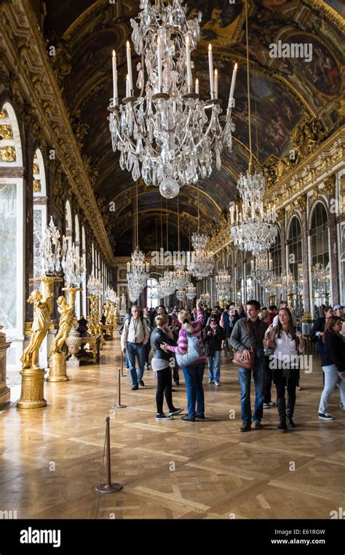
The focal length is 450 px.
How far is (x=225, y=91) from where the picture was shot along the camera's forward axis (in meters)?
17.6

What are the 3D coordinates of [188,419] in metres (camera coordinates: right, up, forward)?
(0.21, -1.81, 5.71)

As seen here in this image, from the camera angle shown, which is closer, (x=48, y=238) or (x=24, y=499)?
(x=24, y=499)

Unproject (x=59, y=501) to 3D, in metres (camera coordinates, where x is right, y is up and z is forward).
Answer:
(-0.82, -1.63, 3.26)

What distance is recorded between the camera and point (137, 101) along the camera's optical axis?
5.77 metres

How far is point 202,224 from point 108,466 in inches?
1311

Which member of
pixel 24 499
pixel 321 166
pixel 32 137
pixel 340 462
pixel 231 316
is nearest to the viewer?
pixel 24 499

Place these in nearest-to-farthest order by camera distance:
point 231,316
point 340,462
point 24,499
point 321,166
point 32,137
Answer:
point 24,499 → point 340,462 → point 32,137 → point 231,316 → point 321,166

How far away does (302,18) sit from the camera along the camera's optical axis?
12516mm

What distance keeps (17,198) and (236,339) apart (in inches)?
222

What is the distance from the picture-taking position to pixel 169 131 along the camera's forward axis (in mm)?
5660

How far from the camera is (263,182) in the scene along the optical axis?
10250 millimetres

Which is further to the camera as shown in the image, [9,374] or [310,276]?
[310,276]

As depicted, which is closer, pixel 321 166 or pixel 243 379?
pixel 243 379

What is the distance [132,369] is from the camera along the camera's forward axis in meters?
8.18

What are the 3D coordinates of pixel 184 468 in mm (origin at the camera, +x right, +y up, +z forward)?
(105, -1667, 3906)

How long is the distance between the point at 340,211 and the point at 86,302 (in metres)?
11.0

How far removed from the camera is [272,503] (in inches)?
124

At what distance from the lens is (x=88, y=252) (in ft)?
71.1

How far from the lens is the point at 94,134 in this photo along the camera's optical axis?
1767cm

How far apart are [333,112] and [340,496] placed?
13285 mm

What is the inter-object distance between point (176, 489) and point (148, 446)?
1.21m

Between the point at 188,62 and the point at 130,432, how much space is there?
4.26 m
